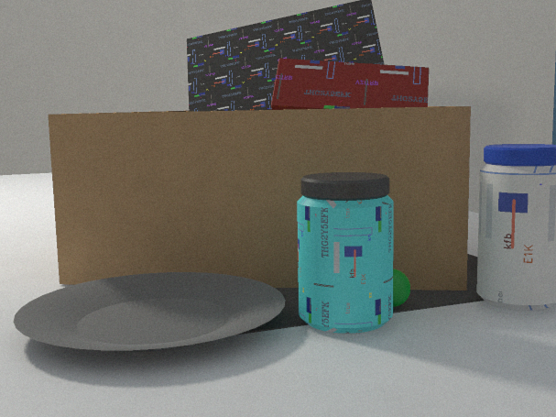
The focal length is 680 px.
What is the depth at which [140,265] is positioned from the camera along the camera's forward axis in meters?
0.669

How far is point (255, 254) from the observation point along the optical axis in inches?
25.67

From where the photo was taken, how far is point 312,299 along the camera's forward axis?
0.521 meters

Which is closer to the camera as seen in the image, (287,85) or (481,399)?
(481,399)

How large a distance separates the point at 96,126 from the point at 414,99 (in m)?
0.325

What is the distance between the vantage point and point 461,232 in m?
0.624

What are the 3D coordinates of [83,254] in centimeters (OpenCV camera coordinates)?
(-19.4, 4.6, 67.4)

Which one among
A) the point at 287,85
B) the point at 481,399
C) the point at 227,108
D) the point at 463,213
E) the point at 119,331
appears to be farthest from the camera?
the point at 227,108

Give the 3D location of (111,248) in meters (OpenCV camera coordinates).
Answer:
(-0.165, 0.040, 0.670)

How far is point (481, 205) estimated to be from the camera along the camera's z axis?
22.93 inches

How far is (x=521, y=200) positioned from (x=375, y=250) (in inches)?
5.41

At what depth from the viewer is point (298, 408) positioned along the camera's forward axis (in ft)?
1.294

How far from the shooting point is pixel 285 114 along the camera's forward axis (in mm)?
628

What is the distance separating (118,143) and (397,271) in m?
0.292

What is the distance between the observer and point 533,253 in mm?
554

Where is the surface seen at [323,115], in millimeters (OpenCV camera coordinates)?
(42, -85, 624)

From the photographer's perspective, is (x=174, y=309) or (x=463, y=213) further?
(x=463, y=213)

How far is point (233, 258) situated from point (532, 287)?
27.2 cm

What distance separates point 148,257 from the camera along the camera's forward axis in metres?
0.666

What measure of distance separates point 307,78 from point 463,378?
1.304 feet

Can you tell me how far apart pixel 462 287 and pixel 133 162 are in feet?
1.096

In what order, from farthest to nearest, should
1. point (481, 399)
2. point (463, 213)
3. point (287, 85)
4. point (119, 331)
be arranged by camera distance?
point (287, 85) → point (463, 213) → point (119, 331) → point (481, 399)

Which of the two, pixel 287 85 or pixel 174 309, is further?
pixel 287 85
